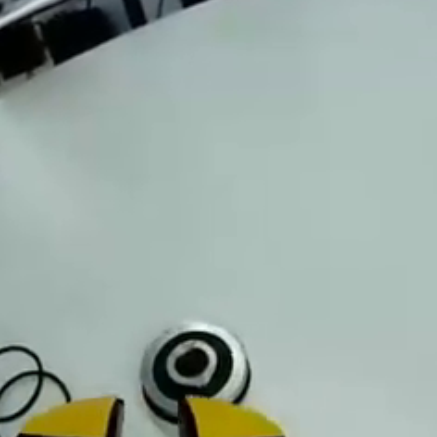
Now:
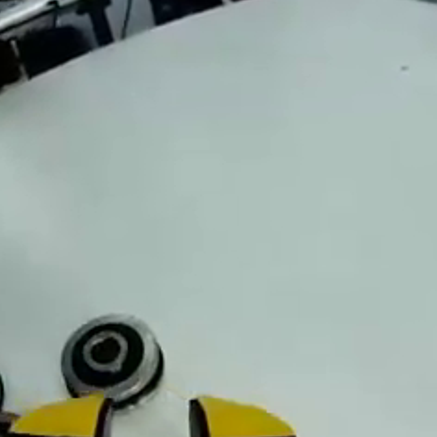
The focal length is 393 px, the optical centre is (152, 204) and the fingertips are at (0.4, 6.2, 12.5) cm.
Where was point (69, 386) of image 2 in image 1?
[147, 398]
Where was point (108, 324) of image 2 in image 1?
[190, 333]
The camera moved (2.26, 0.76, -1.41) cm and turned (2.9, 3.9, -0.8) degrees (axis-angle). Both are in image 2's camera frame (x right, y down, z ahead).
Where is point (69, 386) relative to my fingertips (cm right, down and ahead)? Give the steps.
Same point in image 1: (147, 398)
Lens distortion: too large to triangulate
Estimated depth: about 14.7 cm
Right of the camera: about -3.4 cm
Down from the camera: about 7.5 cm
Offset = (right, down, depth) - fingertips = (-3.4, 7.5, 14.7) - (0.4, 6.2, 12.5) = (-3.8, 1.3, 2.2) cm
Would closing now pinch that exact spot? no
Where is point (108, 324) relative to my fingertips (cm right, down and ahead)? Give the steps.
Same point in image 1: (190, 333)
Lens distortion: small
With the camera's turn undone = (190, 333) rotated by (-2.9, -3.9, 0.8) degrees = (162, 355)
Shift in x = 162 - 108 = 54 px
Pixels from centre = 162 - 152 = 10 px
Depth = (focal length * move right - pixels from centre * move ahead) / shift = (393 * 2.26 - 10 * (-1.41)) / 54 = (888.18 - (-14.1)) / 54 = 902.28 / 54 = 16.7 cm
Right of the camera: about -2.0 cm
Down from the camera: about 5.3 cm
Offset = (right, down, depth) - fingertips = (-2.0, 5.3, 16.7) - (0.4, 6.2, 12.5) = (-2.4, -0.9, 4.2) cm
Would closing now pinch that exact spot? no
